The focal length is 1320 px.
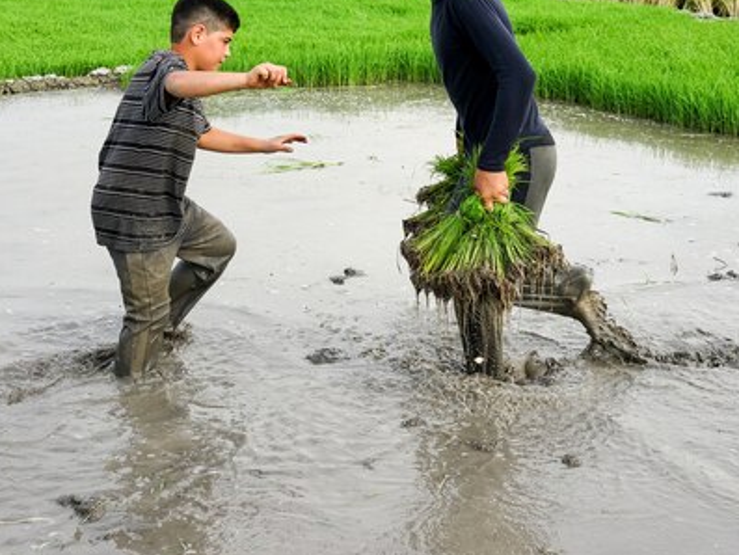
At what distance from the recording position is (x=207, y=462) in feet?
14.3

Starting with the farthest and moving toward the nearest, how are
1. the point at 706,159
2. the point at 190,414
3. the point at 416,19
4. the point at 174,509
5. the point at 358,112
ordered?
the point at 416,19 → the point at 358,112 → the point at 706,159 → the point at 190,414 → the point at 174,509

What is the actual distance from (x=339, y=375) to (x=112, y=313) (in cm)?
125

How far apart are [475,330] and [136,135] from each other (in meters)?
1.44

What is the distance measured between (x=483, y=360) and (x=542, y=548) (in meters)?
1.31

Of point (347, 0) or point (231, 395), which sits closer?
point (231, 395)

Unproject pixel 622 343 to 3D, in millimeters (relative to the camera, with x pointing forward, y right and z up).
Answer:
(5266, 1007, -263)

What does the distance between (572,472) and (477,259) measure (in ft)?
2.73

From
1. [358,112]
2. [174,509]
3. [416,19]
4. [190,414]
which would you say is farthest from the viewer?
[416,19]

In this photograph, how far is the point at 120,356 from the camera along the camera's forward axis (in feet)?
16.5

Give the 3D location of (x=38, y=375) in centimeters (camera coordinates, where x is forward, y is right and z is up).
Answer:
(514, -129, -38)

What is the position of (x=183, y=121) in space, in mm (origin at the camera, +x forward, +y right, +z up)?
(4713, -666, 556)

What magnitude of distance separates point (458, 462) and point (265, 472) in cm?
64

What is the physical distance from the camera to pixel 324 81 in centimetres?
1168

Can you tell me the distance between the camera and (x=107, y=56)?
12088 millimetres

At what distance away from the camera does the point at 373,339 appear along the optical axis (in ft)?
18.2

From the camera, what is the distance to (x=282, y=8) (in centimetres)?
1522

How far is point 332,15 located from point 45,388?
10.4 meters

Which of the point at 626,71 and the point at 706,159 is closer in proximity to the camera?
the point at 706,159

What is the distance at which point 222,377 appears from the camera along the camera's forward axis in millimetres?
5139

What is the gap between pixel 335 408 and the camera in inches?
189

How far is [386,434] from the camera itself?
4.58 meters

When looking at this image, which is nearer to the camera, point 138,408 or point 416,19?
point 138,408
